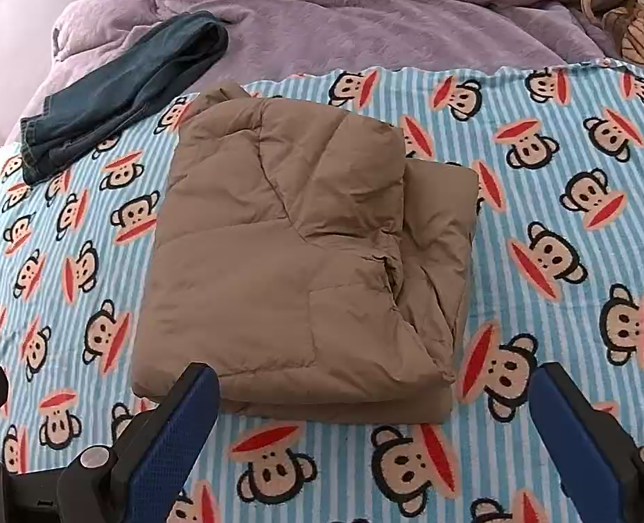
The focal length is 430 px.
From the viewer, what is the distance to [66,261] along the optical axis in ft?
1.718

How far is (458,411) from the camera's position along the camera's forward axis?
1.109ft

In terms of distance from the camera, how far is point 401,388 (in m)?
0.269

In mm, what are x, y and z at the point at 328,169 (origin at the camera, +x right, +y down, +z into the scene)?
(4, -77, 353)

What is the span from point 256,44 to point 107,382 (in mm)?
588

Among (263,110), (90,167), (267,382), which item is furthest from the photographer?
(90,167)

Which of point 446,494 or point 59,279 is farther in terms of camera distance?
point 59,279

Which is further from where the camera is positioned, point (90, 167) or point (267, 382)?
point (90, 167)

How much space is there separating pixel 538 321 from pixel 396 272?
15.2 cm

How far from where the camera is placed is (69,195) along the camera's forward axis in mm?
589

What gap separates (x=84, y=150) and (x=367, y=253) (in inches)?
22.67

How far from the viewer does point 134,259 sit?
491 mm

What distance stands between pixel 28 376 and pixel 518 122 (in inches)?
28.48

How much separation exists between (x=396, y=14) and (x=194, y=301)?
1.989 feet

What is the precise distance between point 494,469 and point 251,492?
214 millimetres

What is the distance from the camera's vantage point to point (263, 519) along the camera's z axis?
328 millimetres

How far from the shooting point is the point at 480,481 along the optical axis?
0.995 ft

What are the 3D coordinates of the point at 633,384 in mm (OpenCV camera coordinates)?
(279, 116, 302)

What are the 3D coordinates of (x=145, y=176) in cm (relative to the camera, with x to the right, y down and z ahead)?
(-25.3, -11.7, 56.3)

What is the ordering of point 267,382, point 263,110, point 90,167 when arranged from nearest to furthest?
point 267,382, point 263,110, point 90,167

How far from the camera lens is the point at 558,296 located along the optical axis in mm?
363

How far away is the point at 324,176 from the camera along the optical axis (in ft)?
1.150
